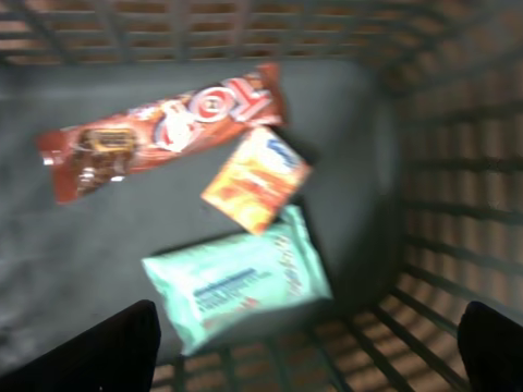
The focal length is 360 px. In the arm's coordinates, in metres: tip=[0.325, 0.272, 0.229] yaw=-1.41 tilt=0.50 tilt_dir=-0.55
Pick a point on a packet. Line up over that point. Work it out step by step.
Packet: at (97, 151)
Going straight down, the gripper lands at: (219, 215)
Offset right in the picture: about -0.085 m
Offset up in the picture: about 0.050 m
Picture right, in the arm's axes = (cos(yaw), sin(yaw)) = (cos(-1.41), sin(-1.41)) = (0.160, -0.987)
Picture up, in the arm's axes = (-sin(yaw), cos(yaw)) = (0.987, 0.160)
Move = offset right * picture right + offset up * picture up = -0.085 * (0.160, -0.987) + 0.050 * (0.987, 0.160) = (0.036, 0.092) m
New position = tip + move = (0.325, 0.272) + (0.036, 0.092) = (0.361, 0.364) m
Length of the move = sqrt(0.036^2 + 0.092^2) = 0.099 m
Lined up already (within 0.02 m)? 0.099 >= 0.02, so no
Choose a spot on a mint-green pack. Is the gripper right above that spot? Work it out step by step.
Mint-green pack: at (242, 276)
Going straight down, the gripper lands at: (219, 215)
Offset right in the picture: about 0.015 m
Offset up in the picture: about -0.047 m
Picture right, in the arm's axes = (cos(yaw), sin(yaw)) = (cos(-1.41), sin(-1.41)) = (0.160, -0.987)
Picture up, in the arm's axes = (-sin(yaw), cos(yaw)) = (0.987, 0.160)
Move = offset right * picture right + offset up * picture up = 0.015 * (0.160, -0.987) + (-0.047) * (0.987, 0.160) = (-0.044, -0.022) m
New position = tip + move = (0.325, 0.272) + (-0.044, -0.022) = (0.281, 0.250) m
Length of the move = sqrt((-0.044)^2 + (-0.022)^2) = 0.049 m
Lined up (within 0.02 m)? 0.049 >= 0.02, so no
